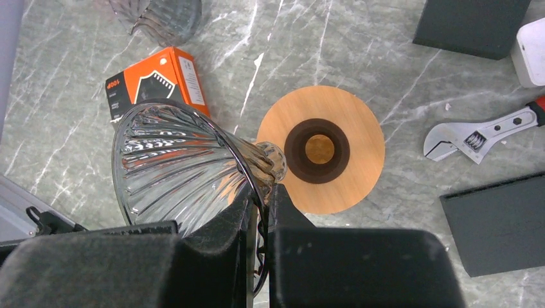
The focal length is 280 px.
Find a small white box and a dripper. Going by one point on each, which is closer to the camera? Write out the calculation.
Small white box: pixel (530, 54), depth: about 30.2 cm
Dripper: pixel (173, 167), depth: about 17.5 cm
Depths: 17.5 < 30.2
Answer: dripper
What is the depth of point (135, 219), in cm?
17.5
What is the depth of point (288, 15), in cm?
39.5
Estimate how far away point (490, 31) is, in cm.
30.8
